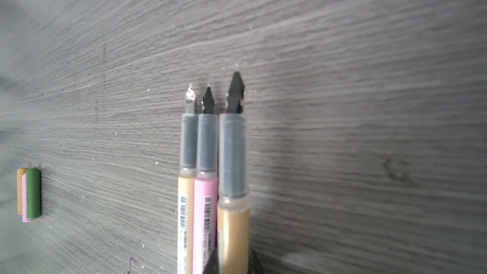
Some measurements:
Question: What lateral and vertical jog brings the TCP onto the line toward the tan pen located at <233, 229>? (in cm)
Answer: left by 0.0 centimetres / up by 2.7 centimetres

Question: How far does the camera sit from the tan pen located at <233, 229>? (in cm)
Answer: ~7.5 centimetres

